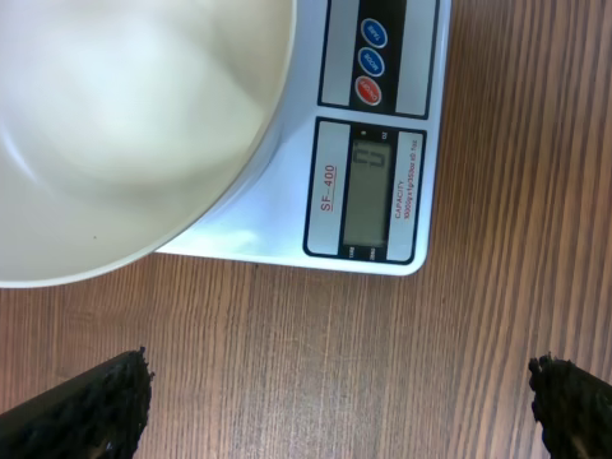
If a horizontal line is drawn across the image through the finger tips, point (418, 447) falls below it.
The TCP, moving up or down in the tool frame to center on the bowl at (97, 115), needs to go 38 mm up.
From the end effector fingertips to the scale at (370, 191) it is 122 mm.
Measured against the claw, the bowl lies left.
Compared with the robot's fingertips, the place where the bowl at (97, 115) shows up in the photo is higher.
